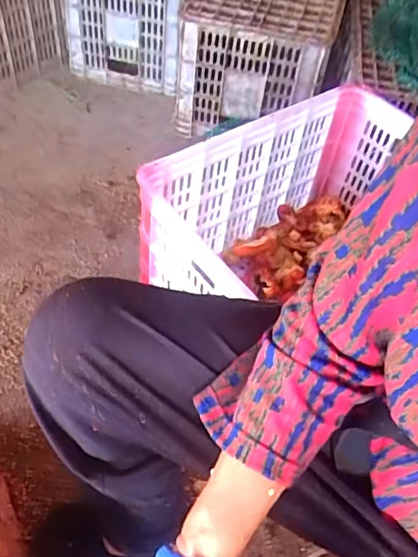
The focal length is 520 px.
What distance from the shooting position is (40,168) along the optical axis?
4.213 ft

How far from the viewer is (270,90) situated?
4.292 ft

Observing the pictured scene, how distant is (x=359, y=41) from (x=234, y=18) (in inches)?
11.33

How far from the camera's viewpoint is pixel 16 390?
877 mm

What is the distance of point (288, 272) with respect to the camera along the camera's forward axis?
3.425ft

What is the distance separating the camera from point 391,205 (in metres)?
0.296

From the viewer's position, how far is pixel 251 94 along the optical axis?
52.17 inches

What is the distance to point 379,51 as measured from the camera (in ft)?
3.924

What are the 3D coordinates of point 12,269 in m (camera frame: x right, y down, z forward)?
(-0.403, -0.018, 1.047)

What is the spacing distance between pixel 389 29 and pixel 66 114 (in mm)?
825

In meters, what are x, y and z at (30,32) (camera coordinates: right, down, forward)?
(-0.490, -0.669, 1.458)

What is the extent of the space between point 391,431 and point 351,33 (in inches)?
44.70

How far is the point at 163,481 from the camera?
56.5cm

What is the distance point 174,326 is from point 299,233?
2.450ft

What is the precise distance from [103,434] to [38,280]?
635mm

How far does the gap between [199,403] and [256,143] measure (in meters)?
0.649

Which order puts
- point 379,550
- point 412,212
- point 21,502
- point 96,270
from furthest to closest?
point 96,270
point 21,502
point 379,550
point 412,212

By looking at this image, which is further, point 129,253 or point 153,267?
point 129,253

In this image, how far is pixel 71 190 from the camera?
1.237m

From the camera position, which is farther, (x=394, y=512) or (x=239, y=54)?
(x=239, y=54)

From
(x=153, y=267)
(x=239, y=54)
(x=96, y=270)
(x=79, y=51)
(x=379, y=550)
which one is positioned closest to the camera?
(x=379, y=550)

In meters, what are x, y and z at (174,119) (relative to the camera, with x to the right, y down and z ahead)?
(-0.092, -0.417, 1.416)

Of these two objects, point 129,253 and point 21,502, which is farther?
point 129,253
